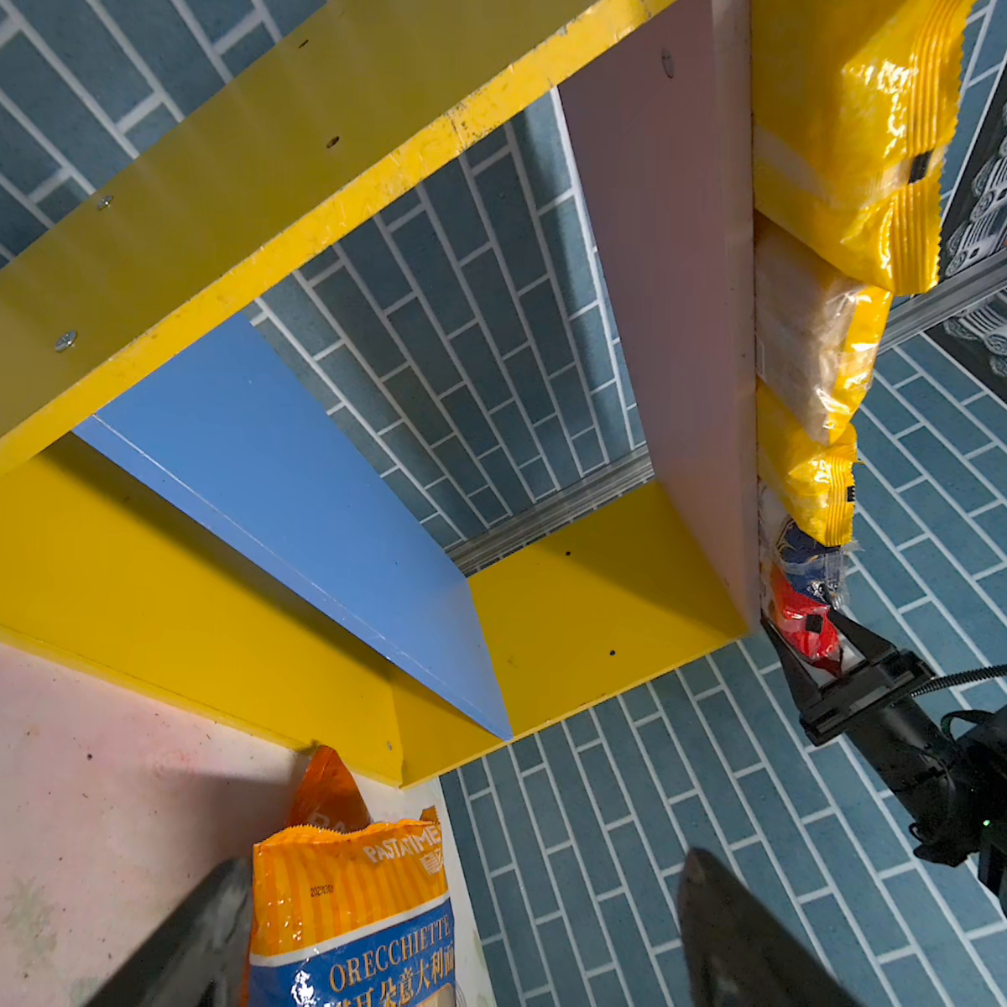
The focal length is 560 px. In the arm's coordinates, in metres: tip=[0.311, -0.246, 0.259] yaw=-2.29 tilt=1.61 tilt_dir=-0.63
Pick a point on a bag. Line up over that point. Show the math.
Bag: pixel (854, 65)
Going straight down, the gripper lands: left of the picture
Gap right in the picture ≈ -0.075 m (measured in the arm's xy plane; from this camera angle, the point appears right of the landing spot)
Gap up in the picture ≈ 0.114 m
Picture right, in the arm's axes = (cos(yaw), sin(yaw)) = (cos(-2.29), sin(-2.29)) = (-0.659, -0.752)
Picture up, in the arm's axes = (-sin(yaw), cos(yaw)) = (0.752, -0.659)
Move = gap right · picture right + gap up · picture up = -0.075 · (-0.659, -0.752) + 0.114 · (0.752, -0.659) = (0.135, -0.019) m
Goal = tip + move = (0.311, -0.246) + (0.135, -0.019) = (0.446, -0.265) m
Distance to move = √(0.135² + (-0.019)²) = 0.136 m
Lined up before moving (within 0.02 m)? 0.136 ≥ 0.02, so no
